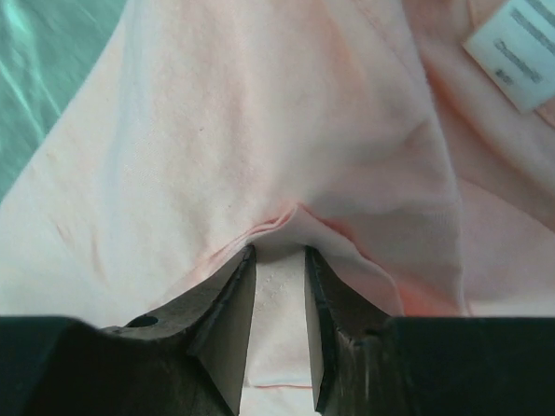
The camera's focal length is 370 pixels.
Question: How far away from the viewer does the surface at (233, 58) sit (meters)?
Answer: 0.130 meters

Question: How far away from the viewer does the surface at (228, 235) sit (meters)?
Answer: 0.165 meters

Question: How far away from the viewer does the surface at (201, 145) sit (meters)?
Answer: 0.149 meters

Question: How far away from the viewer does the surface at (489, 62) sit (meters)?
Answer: 0.106 meters

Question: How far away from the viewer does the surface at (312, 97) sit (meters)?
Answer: 0.123 meters

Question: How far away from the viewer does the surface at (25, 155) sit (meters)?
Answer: 0.202 meters

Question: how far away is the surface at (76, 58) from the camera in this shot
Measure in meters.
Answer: 0.158 meters

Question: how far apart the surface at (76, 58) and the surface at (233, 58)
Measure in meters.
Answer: 0.076 meters

